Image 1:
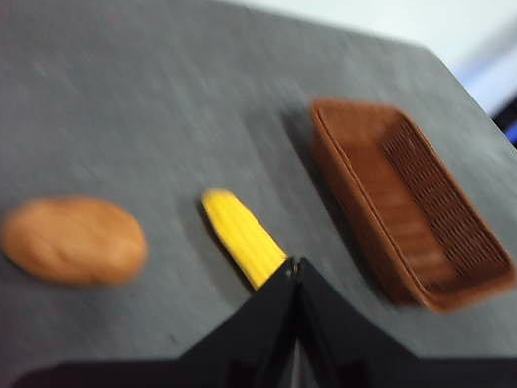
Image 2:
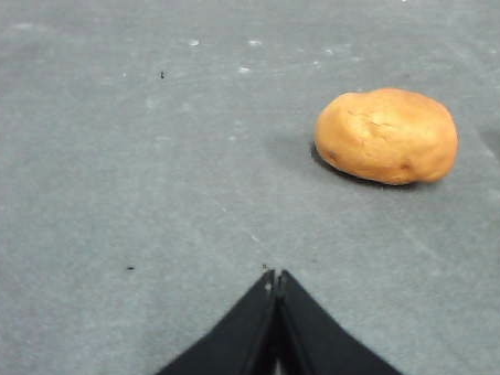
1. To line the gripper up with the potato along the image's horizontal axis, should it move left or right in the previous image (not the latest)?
Left
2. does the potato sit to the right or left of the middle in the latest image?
Right
